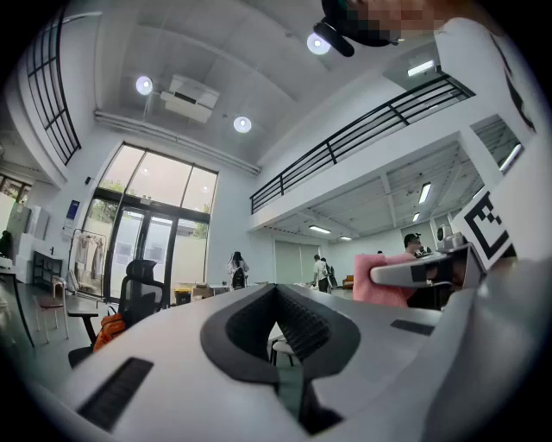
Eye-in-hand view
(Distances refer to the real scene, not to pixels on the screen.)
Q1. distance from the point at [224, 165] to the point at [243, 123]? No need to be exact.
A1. The point at [224, 165] and the point at [243, 123] sit about 1.7 m from each other.

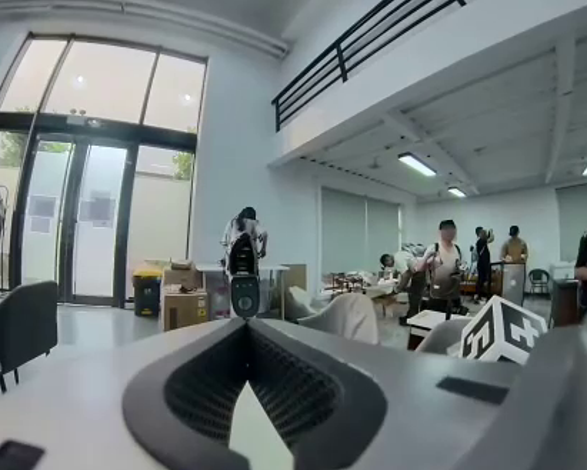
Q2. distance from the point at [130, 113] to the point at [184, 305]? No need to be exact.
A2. The point at [130, 113] and the point at [184, 305] sit about 3.0 m from each other.

